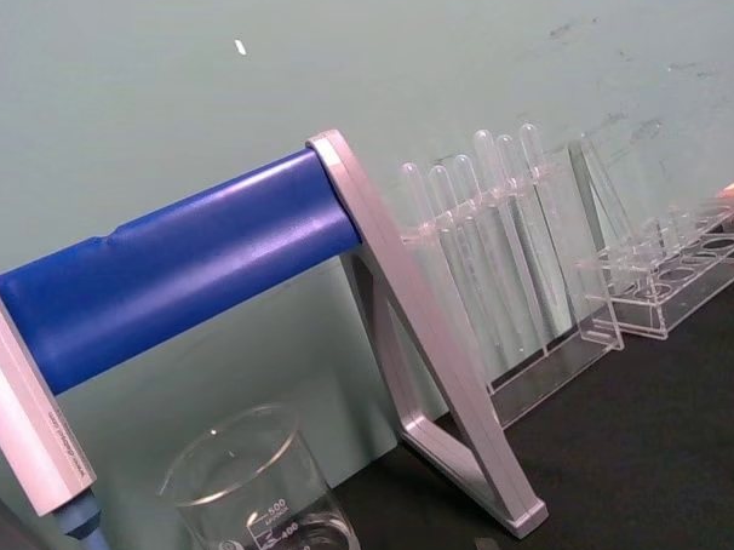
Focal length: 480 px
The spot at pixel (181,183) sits 41.3 cm from the camera.
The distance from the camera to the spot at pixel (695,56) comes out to 62.5 cm.
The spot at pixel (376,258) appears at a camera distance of 28.8 cm.
